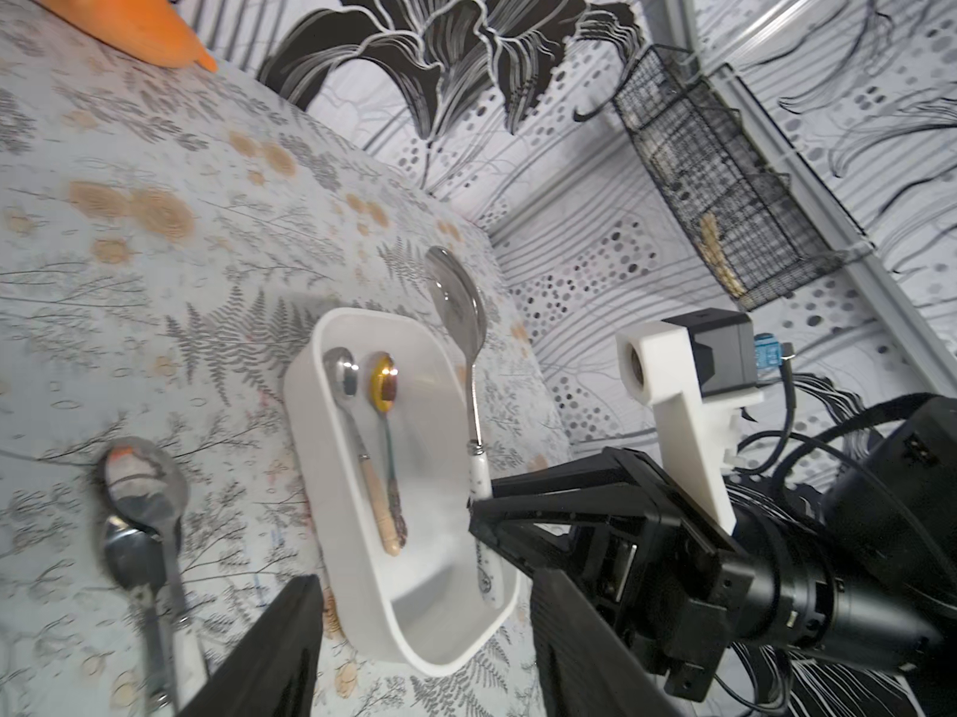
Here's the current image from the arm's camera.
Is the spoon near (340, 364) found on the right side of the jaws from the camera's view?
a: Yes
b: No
b: No
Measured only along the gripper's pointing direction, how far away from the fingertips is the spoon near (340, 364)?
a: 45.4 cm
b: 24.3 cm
b: 24.3 cm
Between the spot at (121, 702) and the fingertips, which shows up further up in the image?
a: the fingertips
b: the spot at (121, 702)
a: the fingertips
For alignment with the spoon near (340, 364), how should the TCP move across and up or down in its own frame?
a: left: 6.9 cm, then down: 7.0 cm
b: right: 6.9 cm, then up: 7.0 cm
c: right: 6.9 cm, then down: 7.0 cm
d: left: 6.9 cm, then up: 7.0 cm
a: left: 6.9 cm, then down: 7.0 cm
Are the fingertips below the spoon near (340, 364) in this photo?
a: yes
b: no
a: yes
